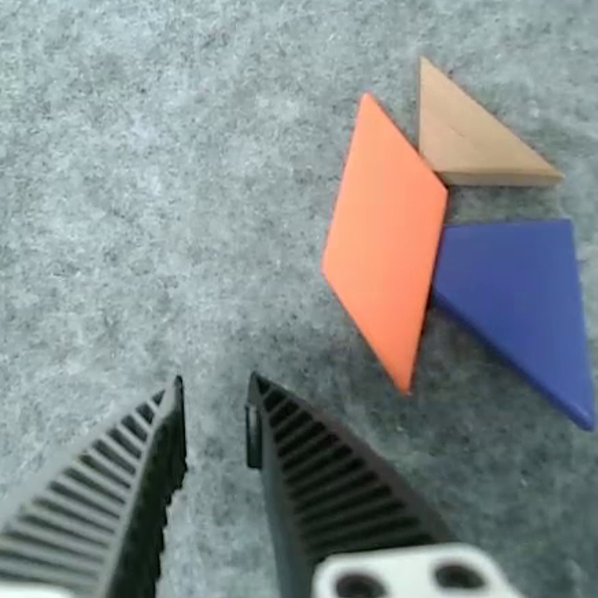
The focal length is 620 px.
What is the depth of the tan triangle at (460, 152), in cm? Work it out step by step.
True size ≈ 1.9 cm
Opposite edges: (440, 176), (492, 116)
Size in the image = √((492 − 440)² + (176 − 116)²) = 79 px
Distance from the camera = focal length × true size ÷ size in the image = 620 × 1.9 ÷ 79 = 14.9 cm
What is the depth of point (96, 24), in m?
0.191
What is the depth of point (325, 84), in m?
0.168
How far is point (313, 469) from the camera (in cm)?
9.9
